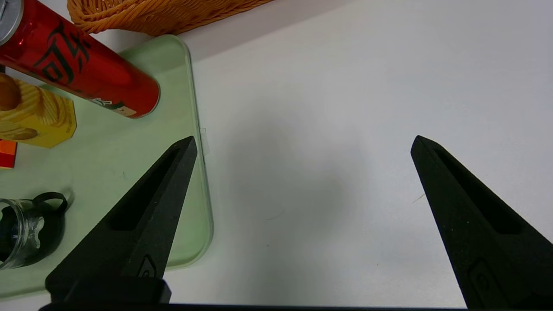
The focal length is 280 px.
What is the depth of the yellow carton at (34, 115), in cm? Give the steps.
Physical size ≈ 6.8 cm
Edges: (29, 144), (40, 88)
Size in the image = √((40 − 29)² + (144 − 88)²) = 57 px
Depth = focal length × physical size / size in the image = 280 × 6.8 / 57 = 33.4 cm
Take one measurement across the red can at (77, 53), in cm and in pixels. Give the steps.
Physical size ≈ 5.2 cm
Edges: (63, 89), (86, 33)
Size in the image = √((86 − 63)² + (89 − 33)²) = 61 px
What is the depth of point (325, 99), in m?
0.28
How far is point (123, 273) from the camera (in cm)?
6.6
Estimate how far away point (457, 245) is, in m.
0.09
